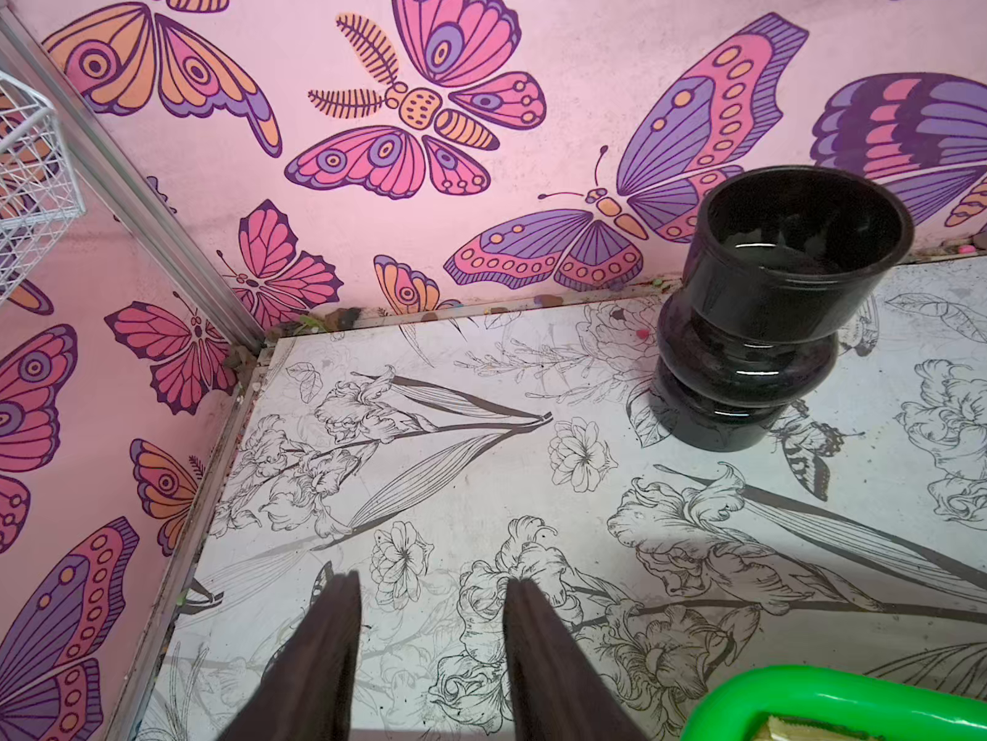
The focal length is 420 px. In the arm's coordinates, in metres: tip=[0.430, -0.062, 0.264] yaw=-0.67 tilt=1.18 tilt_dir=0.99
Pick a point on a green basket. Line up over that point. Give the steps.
Green basket: pixel (891, 711)
Spot straight below the gripper: (517, 689)
Gap right in the picture: about 0.158 m
Gap up in the picture: about -0.016 m
Picture right, in the arm's axes = (cos(yaw), sin(yaw)) = (cos(-0.67), sin(-0.67)) = (0.784, -0.621)
Picture up, in the arm's axes = (-sin(yaw), cos(yaw)) = (0.621, 0.784)
Move = gap right * picture right + gap up * picture up = 0.158 * (0.784, -0.621) + (-0.016) * (0.621, 0.784) = (0.114, -0.111) m
Target = tip + move = (0.430, -0.062) + (0.114, -0.111) = (0.544, -0.173) m
Distance to move = sqrt(0.114^2 + (-0.111)^2) = 0.159 m
Already lined up (within 0.02 m)? 0.159 >= 0.02, so no
